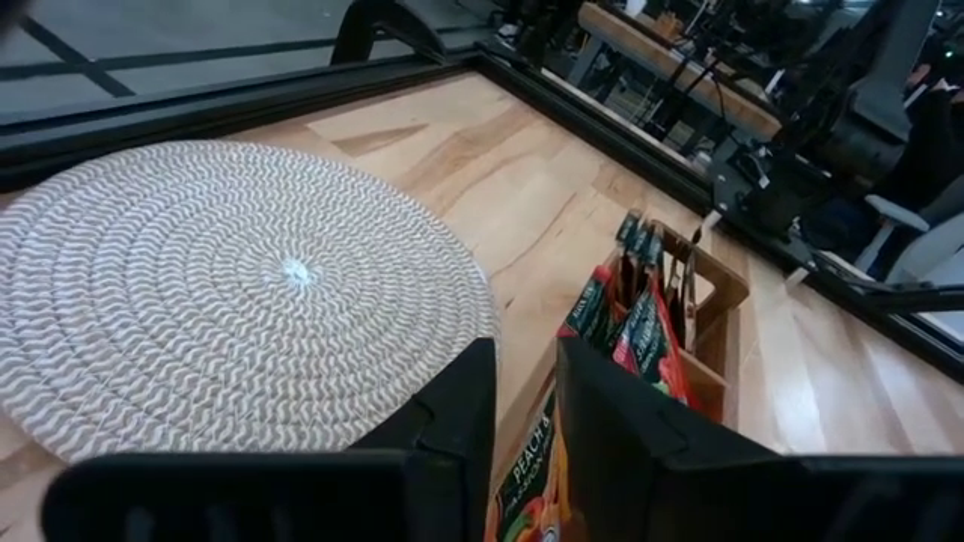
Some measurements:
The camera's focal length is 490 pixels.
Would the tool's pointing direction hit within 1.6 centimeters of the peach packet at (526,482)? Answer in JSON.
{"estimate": false}
